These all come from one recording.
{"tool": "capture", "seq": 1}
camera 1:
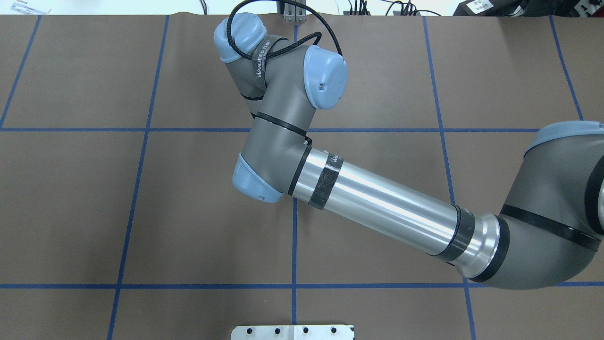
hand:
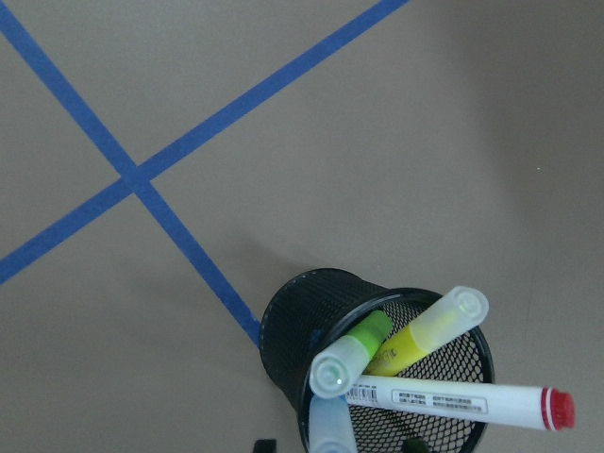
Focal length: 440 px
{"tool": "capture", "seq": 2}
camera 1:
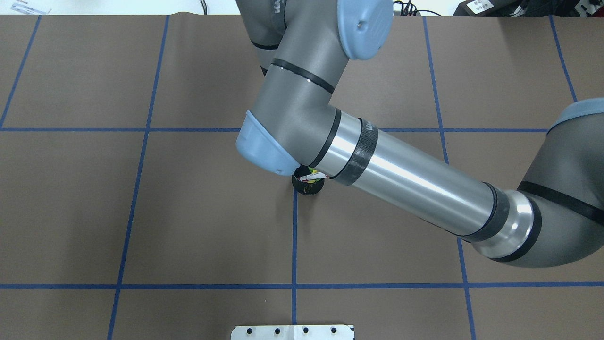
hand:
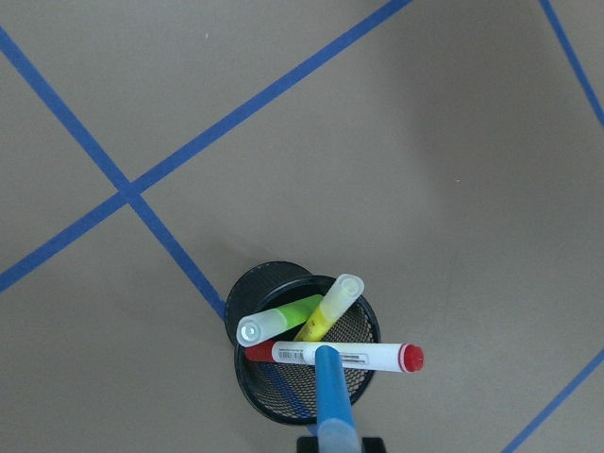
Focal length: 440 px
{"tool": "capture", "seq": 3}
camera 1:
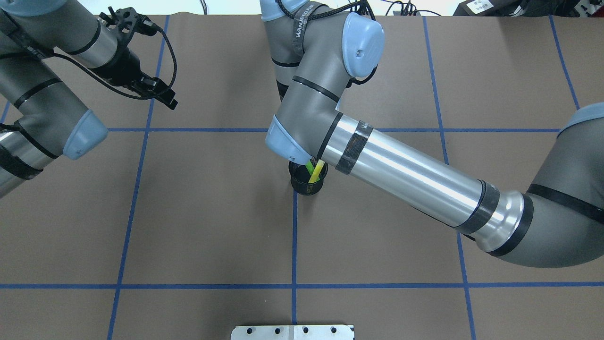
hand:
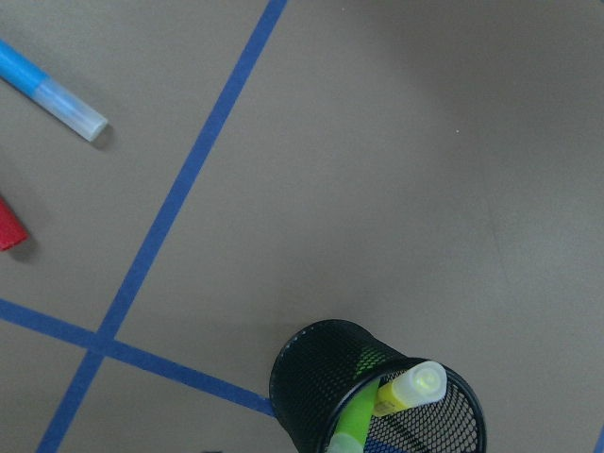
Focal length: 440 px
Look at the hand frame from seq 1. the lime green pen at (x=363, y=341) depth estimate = 18.2 cm
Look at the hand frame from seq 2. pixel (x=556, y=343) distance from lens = 42.3 cm
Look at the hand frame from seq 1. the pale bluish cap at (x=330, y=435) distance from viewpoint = 14.9 cm
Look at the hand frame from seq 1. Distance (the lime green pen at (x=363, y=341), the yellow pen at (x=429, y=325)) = 2.8 cm
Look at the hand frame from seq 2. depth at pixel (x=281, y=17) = 33.6 cm
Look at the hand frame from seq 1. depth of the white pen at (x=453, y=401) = 18.5 cm
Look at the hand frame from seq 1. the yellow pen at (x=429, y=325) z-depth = 17.6 cm
